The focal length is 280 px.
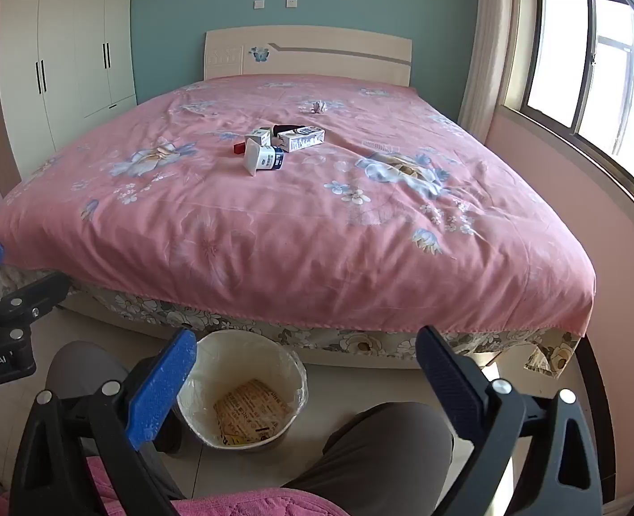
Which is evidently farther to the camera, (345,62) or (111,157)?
(345,62)

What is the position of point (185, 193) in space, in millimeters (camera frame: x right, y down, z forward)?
(-229, -113, 433)

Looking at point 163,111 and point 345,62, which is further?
point 345,62

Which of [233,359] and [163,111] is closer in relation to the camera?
[233,359]

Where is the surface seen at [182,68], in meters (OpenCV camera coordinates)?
(-1.246, -1.793, 1.901)

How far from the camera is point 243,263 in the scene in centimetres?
39.5

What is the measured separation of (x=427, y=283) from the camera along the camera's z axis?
38.7cm

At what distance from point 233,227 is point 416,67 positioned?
2.34 m

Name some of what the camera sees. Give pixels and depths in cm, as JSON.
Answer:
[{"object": "white milk carton", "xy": [301, 137], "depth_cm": 61.1}, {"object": "pink floral bedspread", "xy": [290, 239], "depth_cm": 39.4}, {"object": "white plastic cup", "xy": [263, 159], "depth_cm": 48.8}]

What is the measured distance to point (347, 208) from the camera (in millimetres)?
428

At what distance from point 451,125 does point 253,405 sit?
4.467ft

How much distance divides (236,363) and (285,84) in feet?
5.48

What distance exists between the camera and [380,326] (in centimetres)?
43.8

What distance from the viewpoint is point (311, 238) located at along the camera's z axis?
395 mm

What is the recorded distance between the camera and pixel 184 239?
392 millimetres

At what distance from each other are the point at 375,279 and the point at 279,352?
252mm

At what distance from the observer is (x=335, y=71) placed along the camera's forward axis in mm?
1891

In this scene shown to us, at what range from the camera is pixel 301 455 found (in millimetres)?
586
